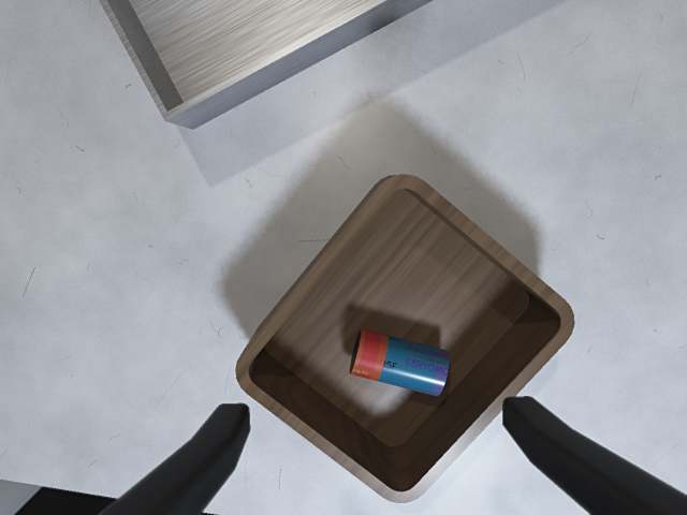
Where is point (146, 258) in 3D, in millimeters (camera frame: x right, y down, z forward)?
(-114, 0, 285)

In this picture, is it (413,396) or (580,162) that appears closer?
(580,162)

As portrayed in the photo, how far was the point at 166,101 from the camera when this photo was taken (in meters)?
0.238

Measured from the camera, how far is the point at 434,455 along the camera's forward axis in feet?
0.850

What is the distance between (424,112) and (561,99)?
7.4 centimetres

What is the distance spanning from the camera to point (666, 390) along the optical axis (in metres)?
0.293

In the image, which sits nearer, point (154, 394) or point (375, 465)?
point (375, 465)

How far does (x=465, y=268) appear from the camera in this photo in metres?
0.280

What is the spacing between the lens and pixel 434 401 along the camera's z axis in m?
0.293

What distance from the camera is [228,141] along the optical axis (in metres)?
0.274

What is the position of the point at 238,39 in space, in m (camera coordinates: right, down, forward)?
(-0.056, -0.116, 0.262)

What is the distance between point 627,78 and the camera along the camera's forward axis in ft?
0.870

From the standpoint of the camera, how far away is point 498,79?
0.874 feet

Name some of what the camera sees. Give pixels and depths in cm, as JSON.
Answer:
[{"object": "tray", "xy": [411, 302], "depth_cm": 28.4}, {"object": "battery", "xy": [399, 362], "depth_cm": 26.3}]

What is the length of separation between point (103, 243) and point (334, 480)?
0.198m

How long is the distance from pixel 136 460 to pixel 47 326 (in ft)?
0.321

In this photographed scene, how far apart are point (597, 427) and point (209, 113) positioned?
11.29 inches
